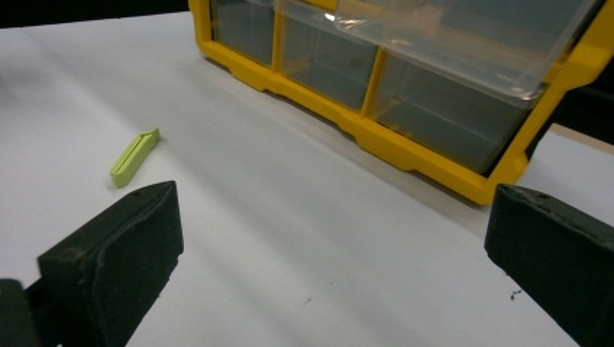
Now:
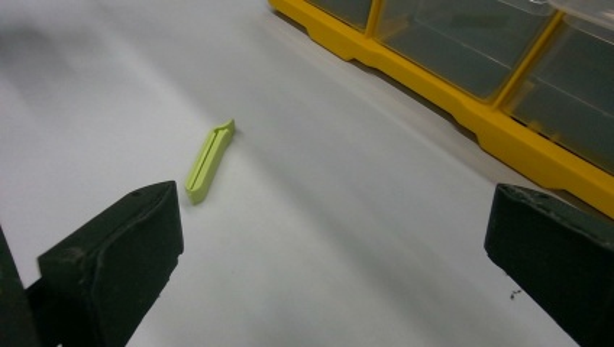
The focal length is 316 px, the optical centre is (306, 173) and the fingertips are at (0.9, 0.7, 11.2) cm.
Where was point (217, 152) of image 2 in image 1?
[141, 150]
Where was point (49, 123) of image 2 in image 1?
out of view
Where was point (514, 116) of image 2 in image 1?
[380, 121]
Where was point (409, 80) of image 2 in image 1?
[305, 101]
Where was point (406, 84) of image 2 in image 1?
[303, 104]
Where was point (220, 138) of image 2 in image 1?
[145, 140]
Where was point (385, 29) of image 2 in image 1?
[288, 66]
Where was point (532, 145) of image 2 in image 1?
[392, 140]
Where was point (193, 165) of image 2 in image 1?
[119, 158]
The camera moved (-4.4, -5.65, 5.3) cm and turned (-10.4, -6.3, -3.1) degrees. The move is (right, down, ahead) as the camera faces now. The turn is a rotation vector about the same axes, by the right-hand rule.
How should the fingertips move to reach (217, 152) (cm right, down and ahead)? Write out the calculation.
In image 1: (141, 150)
Lens distortion: small
Corrected for the turn = (141, 150) rotated by (10.4, 6.3, 3.1) degrees = (182, 86)
Disparity in y = 86 - 152 = -66 px
Pixels from centre = 86 - 173 = -87 px
Depth = (focal length * move down - pixels from centre * move ahead) / disparity = (316 * (-5.65) - (-87) * 5.3) / (-66) = (-1785.4 - (-461.1)) / (-66) = -1324.3 / (-66) = 20.1 cm
Right of the camera = (x - centre x) * depth / focal length = (217 - 306) * 20.1 / 316 = -5.7 cm
Down from the camera = (y - centre y) * depth / focal length = (152 - 173) * 20.1 / 316 = -1.3 cm
Offset = (right, down, depth) - fingertips = (-5.7, -1.3, 20.1) - (0.9, 0.7, 11.2) = (-6.6, -2.0, 8.9) cm
Between the fingers? no
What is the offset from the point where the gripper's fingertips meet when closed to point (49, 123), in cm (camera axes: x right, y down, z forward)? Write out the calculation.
In image 1: out of view, so can't triangulate
Estimated depth ≈ 21.7 cm
Right of the camera ≈ -17.8 cm
Down from the camera ≈ -3.4 cm
Offset = (right, down, depth) - fingertips = (-17.8, -3.4, 21.7) - (0.9, 0.7, 11.2) = (-18.7, -4.1, 10.5) cm
Between the fingers? no
